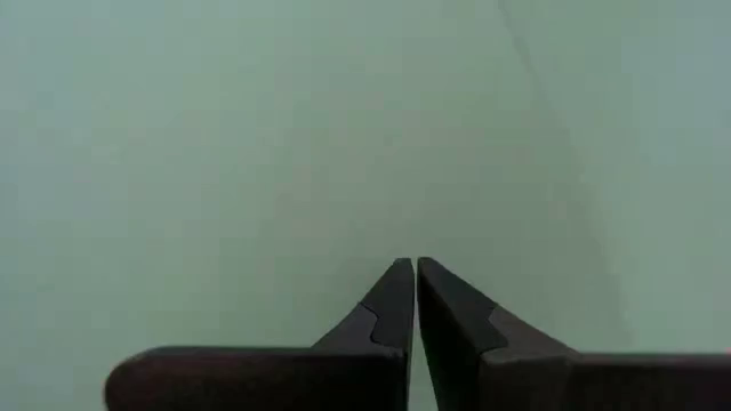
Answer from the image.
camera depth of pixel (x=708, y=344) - 0.114 metres
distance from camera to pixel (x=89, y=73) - 0.130 metres
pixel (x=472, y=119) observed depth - 0.124 metres
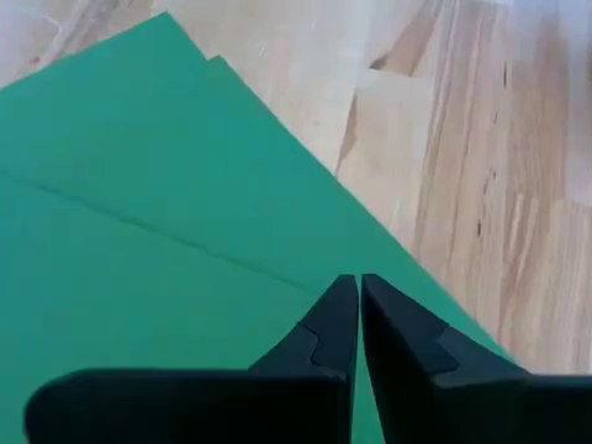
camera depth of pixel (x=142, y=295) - 0.177 metres
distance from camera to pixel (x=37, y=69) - 0.223 metres
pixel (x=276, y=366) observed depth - 0.058 metres
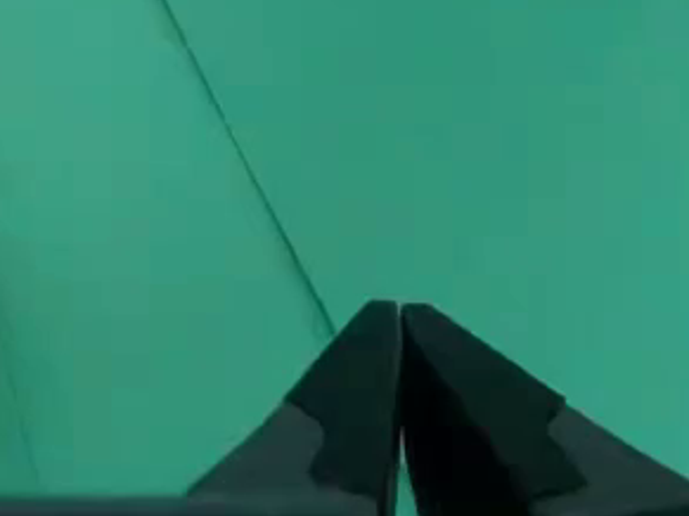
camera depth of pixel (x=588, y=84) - 0.276 metres
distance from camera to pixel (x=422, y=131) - 0.259 metres
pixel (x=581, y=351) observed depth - 0.246 metres
